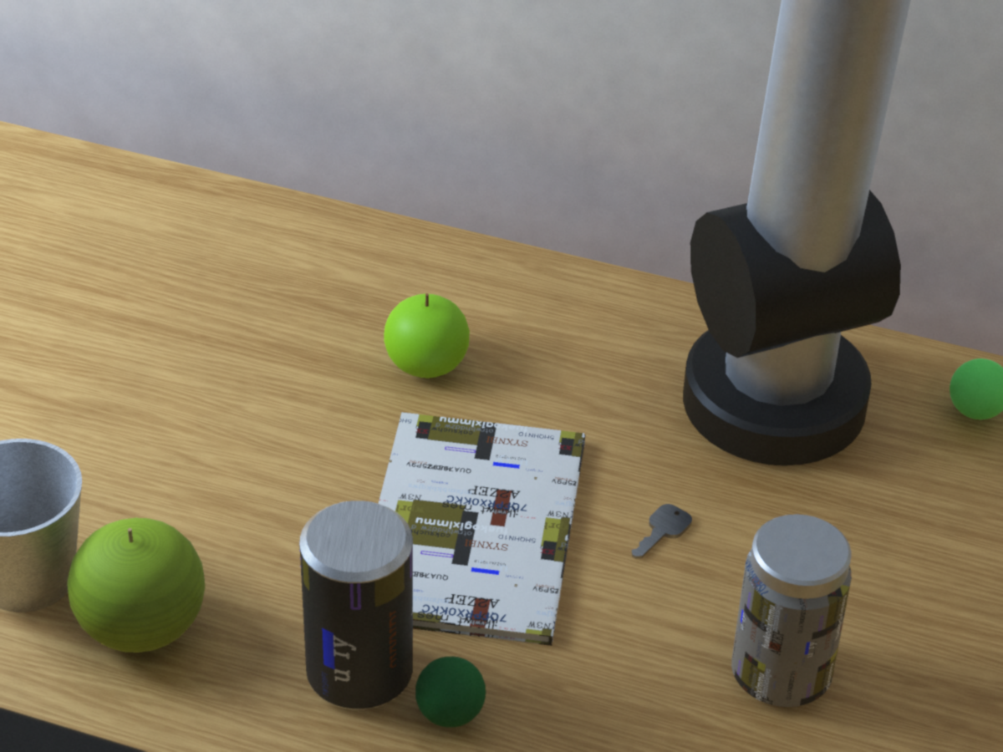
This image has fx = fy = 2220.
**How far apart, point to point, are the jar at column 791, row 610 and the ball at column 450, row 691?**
approx. 0.21 m

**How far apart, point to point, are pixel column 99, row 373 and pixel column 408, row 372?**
approx. 0.22 m

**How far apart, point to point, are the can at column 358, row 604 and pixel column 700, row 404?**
approx. 0.34 m

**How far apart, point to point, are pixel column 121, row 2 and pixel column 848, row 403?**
approx. 0.70 m

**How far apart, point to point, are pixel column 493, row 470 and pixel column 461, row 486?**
approx. 0.03 m

